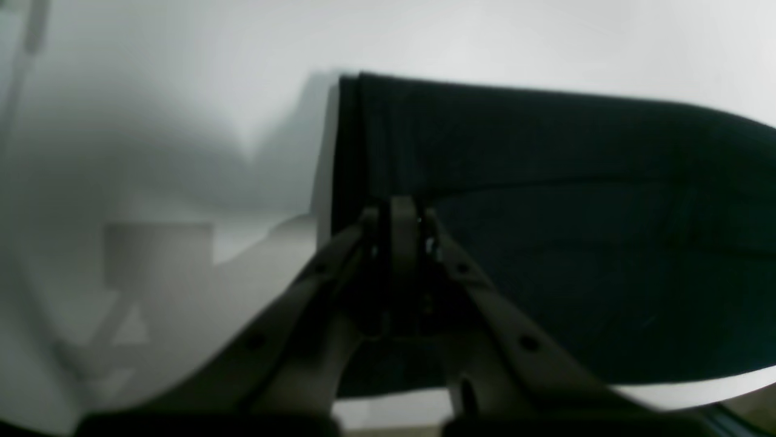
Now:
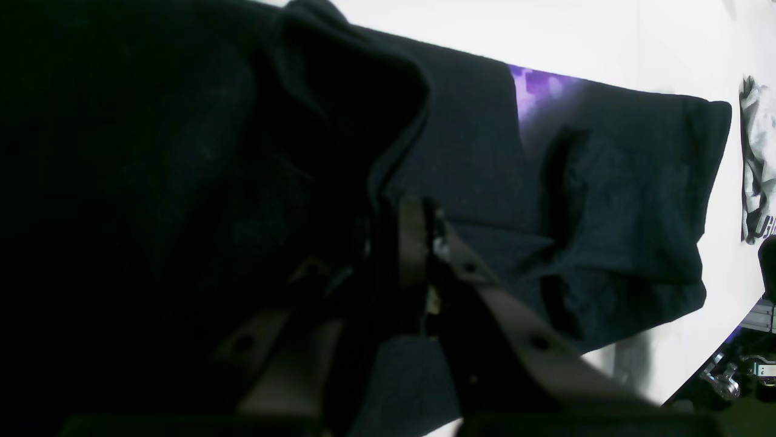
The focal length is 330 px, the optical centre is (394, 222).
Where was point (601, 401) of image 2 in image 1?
on the gripper
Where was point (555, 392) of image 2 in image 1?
on the gripper
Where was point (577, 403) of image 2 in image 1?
on the gripper
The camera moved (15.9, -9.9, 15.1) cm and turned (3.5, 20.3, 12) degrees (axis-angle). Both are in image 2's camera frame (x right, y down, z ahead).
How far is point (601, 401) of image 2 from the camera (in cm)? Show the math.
Match in image 1: it moves with the camera, so can't triangulate
Depth ≈ 5.1 cm
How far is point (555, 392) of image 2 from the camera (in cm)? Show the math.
Match in image 1: it moves with the camera, so can't triangulate
Depth ≈ 5.2 cm
